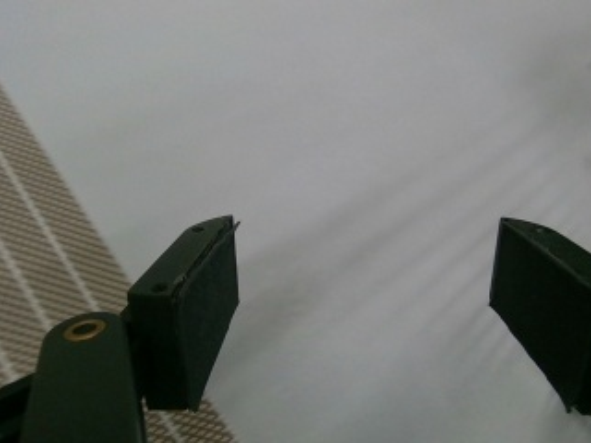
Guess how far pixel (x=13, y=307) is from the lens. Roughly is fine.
5 in
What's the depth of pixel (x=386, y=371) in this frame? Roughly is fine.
6 in
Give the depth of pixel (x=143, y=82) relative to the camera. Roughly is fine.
7 in
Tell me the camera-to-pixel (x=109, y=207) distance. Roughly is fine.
6 in
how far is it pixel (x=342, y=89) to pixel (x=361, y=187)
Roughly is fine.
2 in
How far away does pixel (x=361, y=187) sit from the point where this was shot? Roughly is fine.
7 in
